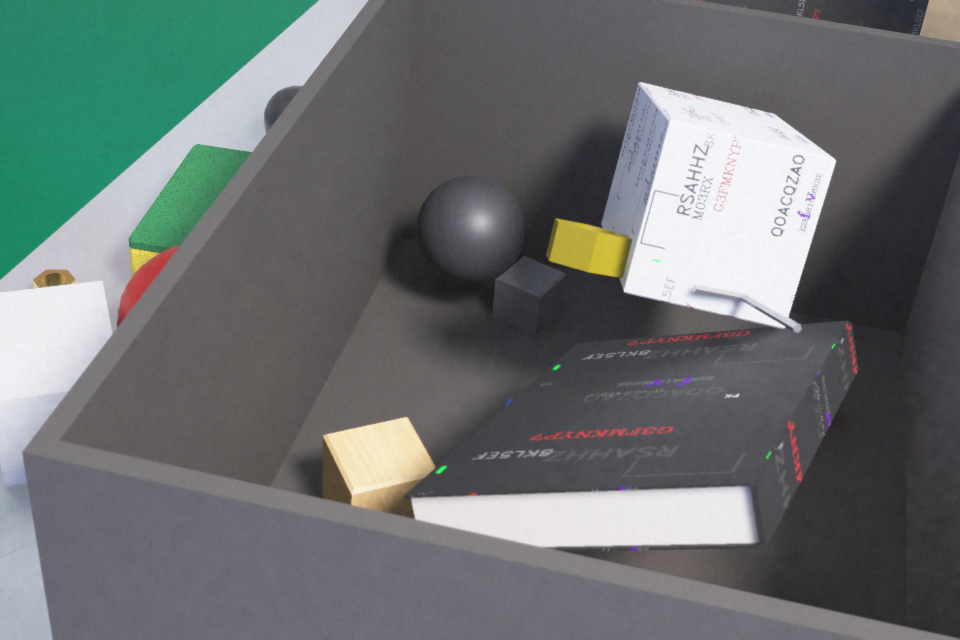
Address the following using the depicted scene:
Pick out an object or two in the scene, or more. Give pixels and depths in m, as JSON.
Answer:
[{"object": "nut", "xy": [588, 248], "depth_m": 0.587}, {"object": "book", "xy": [651, 443], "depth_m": 0.481}]

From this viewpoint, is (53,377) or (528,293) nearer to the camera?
(53,377)

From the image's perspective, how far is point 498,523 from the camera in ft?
1.542

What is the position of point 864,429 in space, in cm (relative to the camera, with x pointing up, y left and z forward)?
(-5.4, -19.1, 70.4)

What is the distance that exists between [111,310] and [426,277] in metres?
0.170

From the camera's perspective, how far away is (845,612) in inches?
23.77

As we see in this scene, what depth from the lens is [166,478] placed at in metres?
0.401

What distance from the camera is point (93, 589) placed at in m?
0.434

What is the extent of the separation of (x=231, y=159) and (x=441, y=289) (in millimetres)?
143

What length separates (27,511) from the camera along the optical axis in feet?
2.043

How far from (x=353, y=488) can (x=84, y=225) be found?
30.6 centimetres

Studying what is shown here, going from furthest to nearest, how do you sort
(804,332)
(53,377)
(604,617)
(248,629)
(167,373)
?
(53,377) > (804,332) > (167,373) > (248,629) > (604,617)

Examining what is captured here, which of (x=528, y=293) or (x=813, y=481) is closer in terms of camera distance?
(x=813, y=481)

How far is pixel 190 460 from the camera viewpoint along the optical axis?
1.730 feet

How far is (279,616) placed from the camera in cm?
42.1

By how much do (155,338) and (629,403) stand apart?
0.580ft

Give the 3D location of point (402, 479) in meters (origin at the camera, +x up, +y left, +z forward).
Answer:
(-0.067, 0.033, 0.595)

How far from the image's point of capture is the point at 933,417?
0.635 meters
